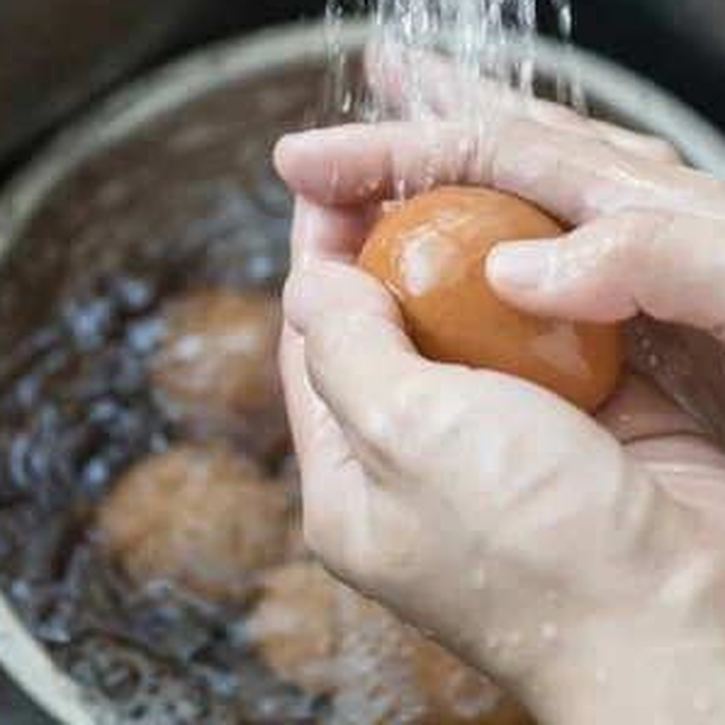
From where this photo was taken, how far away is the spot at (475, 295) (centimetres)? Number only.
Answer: 47.2
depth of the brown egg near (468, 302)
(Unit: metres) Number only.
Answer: 0.472
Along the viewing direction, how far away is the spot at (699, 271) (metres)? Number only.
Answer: 0.460
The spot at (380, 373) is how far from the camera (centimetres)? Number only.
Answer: 44.9
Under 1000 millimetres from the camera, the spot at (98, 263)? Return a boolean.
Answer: True
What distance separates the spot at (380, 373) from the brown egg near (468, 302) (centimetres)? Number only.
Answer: 3.0
